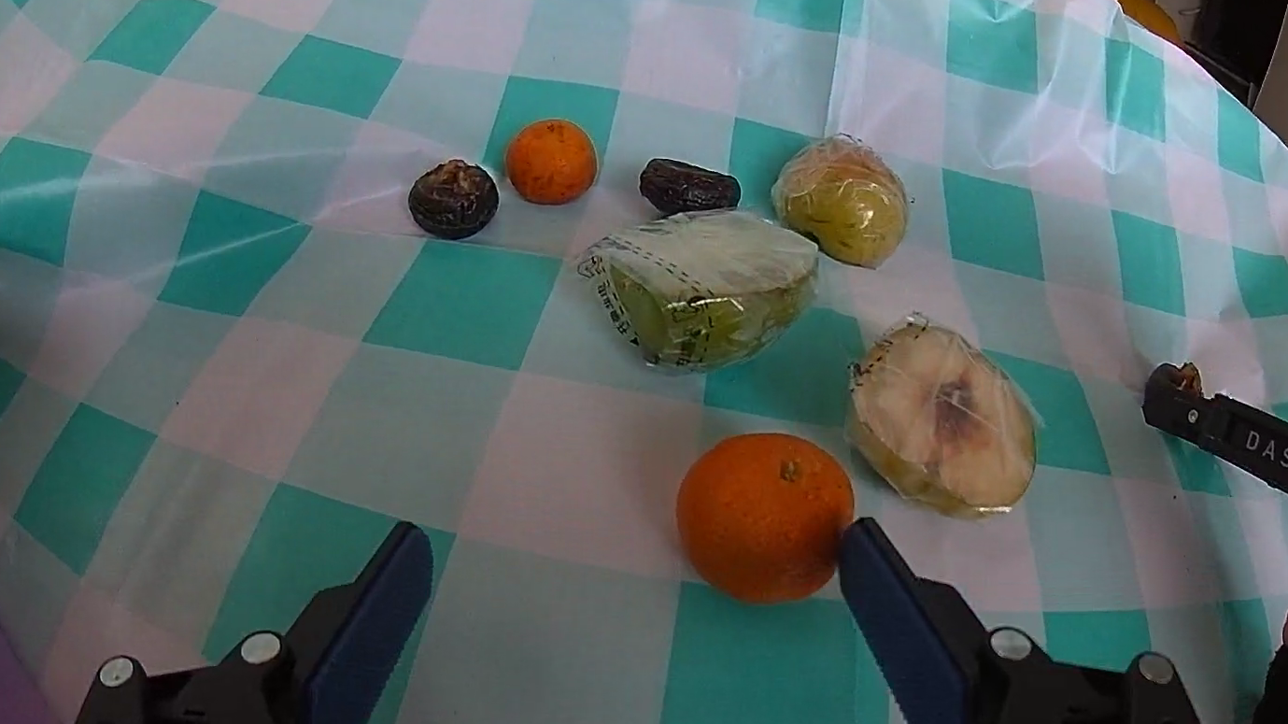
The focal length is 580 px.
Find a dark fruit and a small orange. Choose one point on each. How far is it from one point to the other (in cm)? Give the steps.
Dark fruit: at (455, 198), depth ≈ 20.9 cm
Small orange: at (767, 502), depth ≈ 12.0 cm
Offset across the image ≈ 13.8 cm
Depth offset = 20.9 − 12.0 = 8.9 cm
Total distance = √(offset across the image² + depth offset²) = √(13.8² + 8.9²) = 16.4 cm
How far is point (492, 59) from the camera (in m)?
0.26
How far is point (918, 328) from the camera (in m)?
0.16
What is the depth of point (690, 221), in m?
0.18
